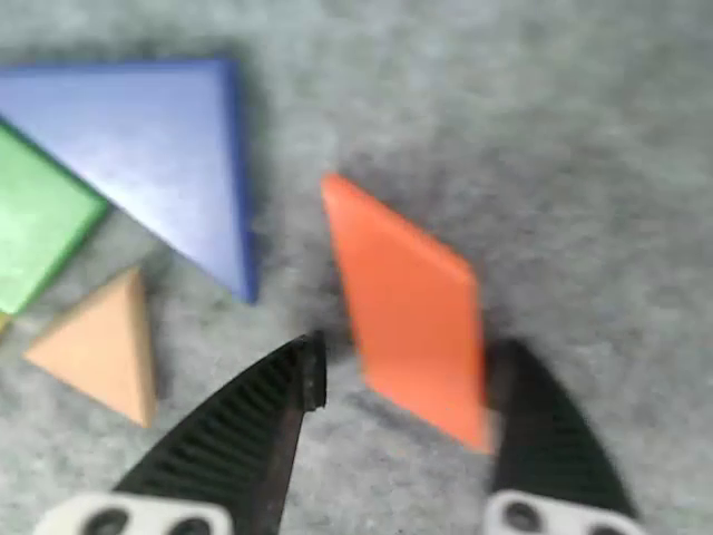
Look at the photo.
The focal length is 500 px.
Camera distance of the orange parallelogram at (407, 308) (meters)? Format: JSON
Answer: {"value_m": 0.103}
Camera-to-point (115, 398) range (meters)? Format: JSON
Answer: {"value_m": 0.122}
Please tell me the depth of point (121, 360) as seen from the camera. In meters, please. Format: JSON
Answer: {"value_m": 0.115}
How far does the camera sit from point (25, 114) (meters)? Format: JSON
Answer: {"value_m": 0.089}
Check the photo: how much farther is point (154, 421) than point (309, 123) (meters)? Format: JSON
Answer: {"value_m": 0.042}
Quick one: depth of point (220, 416) (meters)? Format: JSON
Answer: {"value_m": 0.094}
In this photo, does point (44, 166) lie less than 0.22 meters from the point the shot was taken from? Format: JSON
Answer: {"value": true}
